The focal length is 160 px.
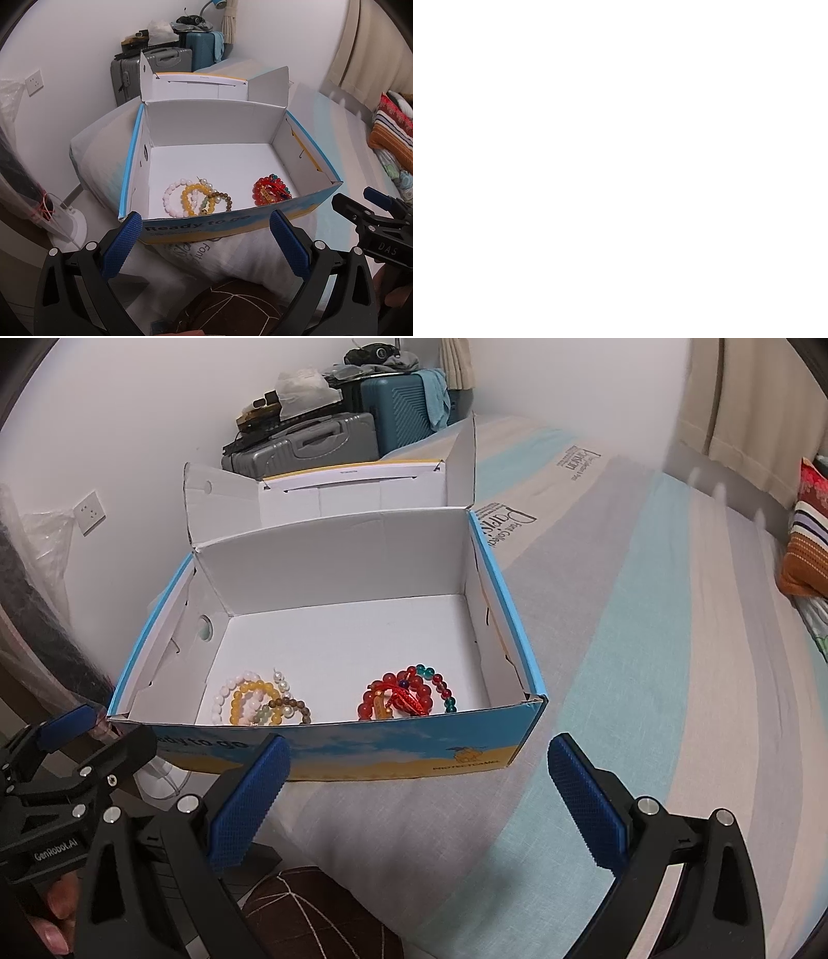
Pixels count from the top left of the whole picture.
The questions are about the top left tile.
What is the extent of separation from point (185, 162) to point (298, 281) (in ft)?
1.138

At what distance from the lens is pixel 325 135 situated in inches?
21.69

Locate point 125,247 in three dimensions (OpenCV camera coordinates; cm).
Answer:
(-4.8, 4.7, 7.9)

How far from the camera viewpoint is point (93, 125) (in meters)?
0.442

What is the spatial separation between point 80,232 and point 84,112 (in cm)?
67.3

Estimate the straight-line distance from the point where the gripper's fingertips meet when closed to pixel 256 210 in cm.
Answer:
7.6

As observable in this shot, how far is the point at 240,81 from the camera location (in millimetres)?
516

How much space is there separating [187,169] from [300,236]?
28.0cm

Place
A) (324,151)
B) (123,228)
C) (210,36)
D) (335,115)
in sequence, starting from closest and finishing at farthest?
(123,228) → (324,151) → (335,115) → (210,36)

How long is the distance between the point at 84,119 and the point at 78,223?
60.5 centimetres

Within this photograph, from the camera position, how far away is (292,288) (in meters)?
0.202

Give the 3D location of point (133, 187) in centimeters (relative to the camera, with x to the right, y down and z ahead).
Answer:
(-9.3, 2.2, 19.2)

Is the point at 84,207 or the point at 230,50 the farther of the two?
the point at 230,50

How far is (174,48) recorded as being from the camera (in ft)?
2.436

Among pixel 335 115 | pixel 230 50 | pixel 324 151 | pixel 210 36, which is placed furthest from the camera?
pixel 230 50

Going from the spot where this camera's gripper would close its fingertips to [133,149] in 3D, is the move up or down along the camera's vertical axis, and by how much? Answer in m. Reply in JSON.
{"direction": "up", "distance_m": 0.062}

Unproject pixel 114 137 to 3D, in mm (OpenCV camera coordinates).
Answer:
(-248, -90, 379)

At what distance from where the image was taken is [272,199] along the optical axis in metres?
0.295

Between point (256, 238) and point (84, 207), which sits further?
point (84, 207)

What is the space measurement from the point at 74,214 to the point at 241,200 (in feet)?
3.200

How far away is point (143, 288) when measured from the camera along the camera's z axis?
574 mm

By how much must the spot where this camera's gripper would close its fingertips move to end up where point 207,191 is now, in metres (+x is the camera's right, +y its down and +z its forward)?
(0.003, 0.006, 0.164)

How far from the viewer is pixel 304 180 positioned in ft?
1.002

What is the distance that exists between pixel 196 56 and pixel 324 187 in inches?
40.22

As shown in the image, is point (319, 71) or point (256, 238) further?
point (319, 71)

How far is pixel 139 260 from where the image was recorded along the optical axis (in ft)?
2.243

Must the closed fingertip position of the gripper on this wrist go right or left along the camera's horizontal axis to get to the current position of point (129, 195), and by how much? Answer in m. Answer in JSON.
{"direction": "left", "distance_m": 0.088}
